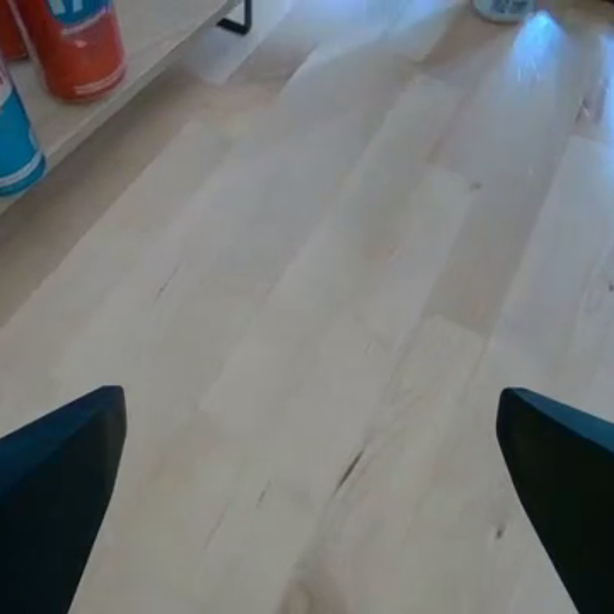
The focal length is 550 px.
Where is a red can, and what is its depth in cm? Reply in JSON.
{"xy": [70, 26], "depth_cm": 34.6}
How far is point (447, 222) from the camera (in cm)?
41.1
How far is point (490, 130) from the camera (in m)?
0.460
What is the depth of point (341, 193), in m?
0.423
